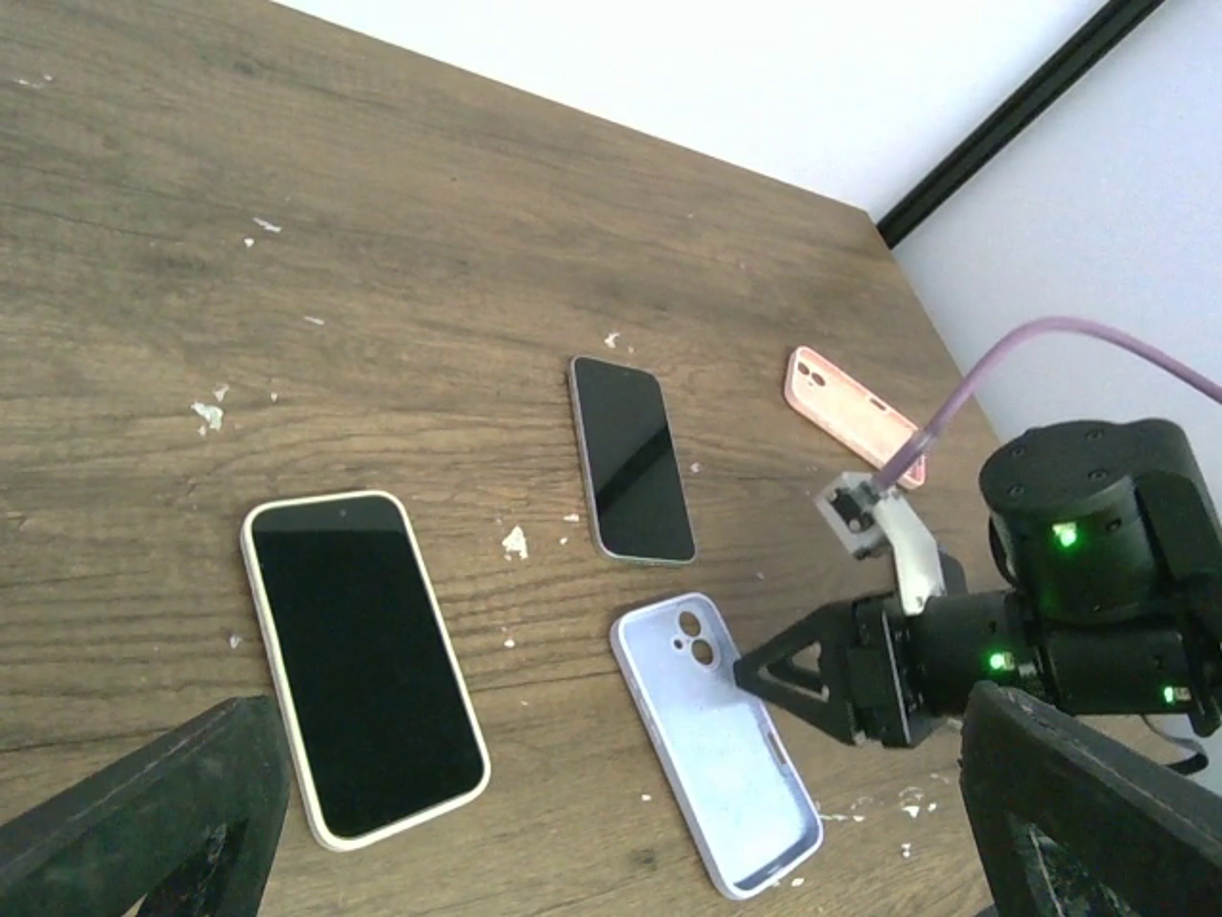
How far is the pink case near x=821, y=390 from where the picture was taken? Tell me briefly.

It's 657 mm away.

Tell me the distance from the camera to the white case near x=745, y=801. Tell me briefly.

Maybe 396 mm.

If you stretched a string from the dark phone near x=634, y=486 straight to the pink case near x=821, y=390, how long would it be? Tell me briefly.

approx 262 mm

